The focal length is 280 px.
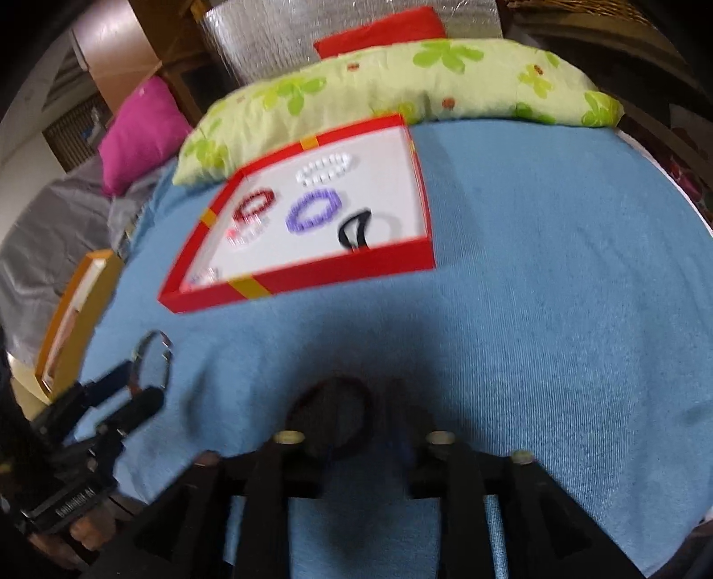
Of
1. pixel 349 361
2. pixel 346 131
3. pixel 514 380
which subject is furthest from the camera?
pixel 346 131

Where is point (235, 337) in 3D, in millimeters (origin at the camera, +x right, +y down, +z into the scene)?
(-99, 18, 199)

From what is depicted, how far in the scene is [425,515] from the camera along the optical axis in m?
0.104

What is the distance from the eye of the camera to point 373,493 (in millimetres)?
117

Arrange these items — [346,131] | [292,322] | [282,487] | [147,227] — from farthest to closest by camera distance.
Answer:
[147,227]
[346,131]
[292,322]
[282,487]

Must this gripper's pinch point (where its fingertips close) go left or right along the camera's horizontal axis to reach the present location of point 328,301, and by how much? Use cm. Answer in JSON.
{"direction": "left", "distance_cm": 2.4}

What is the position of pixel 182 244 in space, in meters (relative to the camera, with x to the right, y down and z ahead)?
(-0.276, -0.107, 0.346)

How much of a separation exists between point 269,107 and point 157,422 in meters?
0.450

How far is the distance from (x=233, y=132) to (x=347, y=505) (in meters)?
0.508

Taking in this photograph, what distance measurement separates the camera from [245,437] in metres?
0.153

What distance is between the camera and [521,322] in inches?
5.45

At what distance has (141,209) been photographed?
20.65 inches

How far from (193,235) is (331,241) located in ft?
0.640

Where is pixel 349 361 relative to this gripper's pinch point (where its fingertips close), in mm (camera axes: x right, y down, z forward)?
(-8, -9, 30)

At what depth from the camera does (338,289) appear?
0.625 feet

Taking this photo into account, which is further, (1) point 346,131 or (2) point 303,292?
(1) point 346,131

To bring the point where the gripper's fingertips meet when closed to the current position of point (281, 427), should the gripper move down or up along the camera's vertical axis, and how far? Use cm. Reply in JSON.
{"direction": "down", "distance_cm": 3.1}

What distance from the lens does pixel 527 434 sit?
0.352 ft

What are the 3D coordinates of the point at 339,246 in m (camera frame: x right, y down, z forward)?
(-0.017, -0.053, 0.211)

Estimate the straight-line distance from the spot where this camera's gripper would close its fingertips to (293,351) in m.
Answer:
0.065

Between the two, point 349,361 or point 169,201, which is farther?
point 169,201

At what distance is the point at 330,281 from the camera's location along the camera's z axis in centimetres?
19.0

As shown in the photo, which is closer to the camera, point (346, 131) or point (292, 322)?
point (292, 322)

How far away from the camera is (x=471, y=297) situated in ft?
0.515

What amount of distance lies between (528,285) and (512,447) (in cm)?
9.8

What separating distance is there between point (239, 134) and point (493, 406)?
1.608 feet

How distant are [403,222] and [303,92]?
297mm
